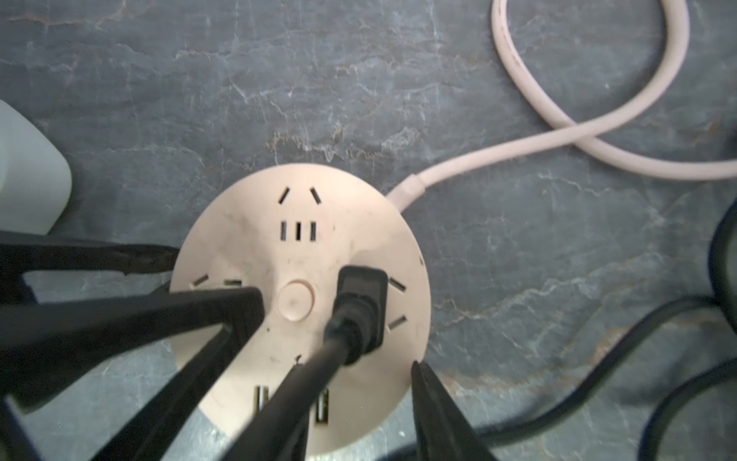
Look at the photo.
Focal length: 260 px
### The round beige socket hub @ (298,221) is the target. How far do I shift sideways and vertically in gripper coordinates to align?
left 0.027 metres, up 0.042 metres

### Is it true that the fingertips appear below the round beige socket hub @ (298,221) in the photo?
yes

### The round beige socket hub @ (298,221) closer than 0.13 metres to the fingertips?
yes

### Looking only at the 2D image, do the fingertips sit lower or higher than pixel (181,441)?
higher

